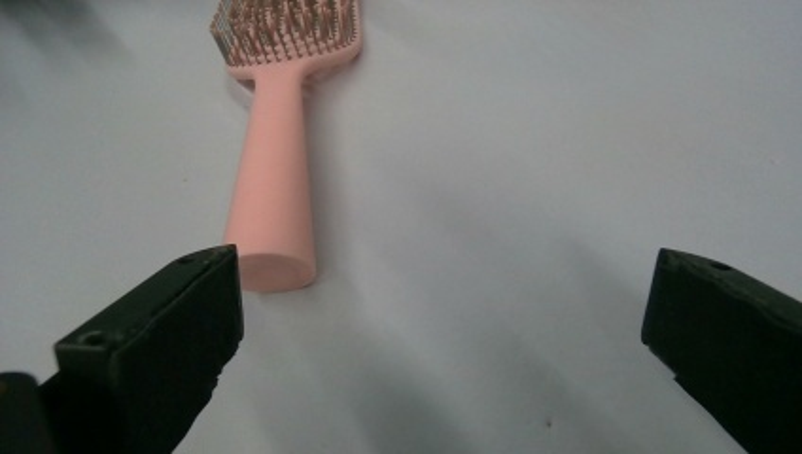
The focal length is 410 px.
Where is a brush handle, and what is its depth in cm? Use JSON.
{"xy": [269, 231], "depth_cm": 12.4}
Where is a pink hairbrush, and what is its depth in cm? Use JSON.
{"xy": [284, 38], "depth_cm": 20.3}
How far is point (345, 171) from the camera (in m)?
0.17
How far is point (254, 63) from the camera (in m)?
0.19
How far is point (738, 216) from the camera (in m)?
0.14
